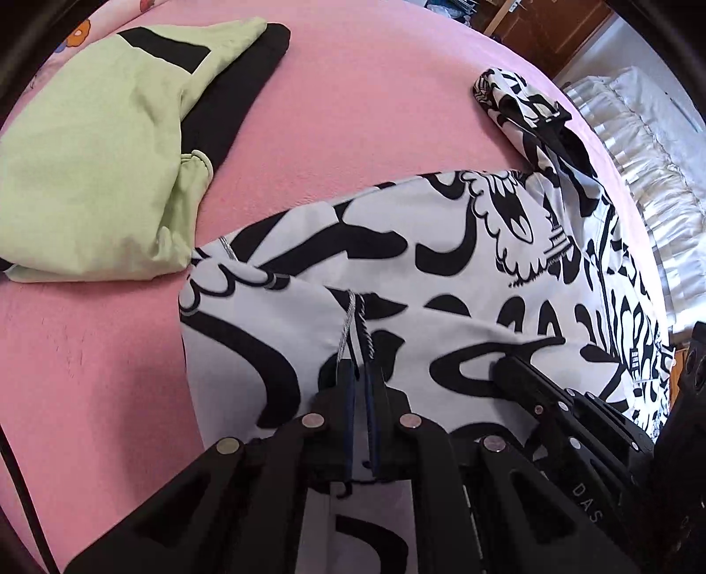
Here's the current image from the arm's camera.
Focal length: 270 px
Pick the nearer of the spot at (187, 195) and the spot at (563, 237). the spot at (187, 195)
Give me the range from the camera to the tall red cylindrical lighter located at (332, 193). not in view
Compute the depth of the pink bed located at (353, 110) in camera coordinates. 17.1 centimetres
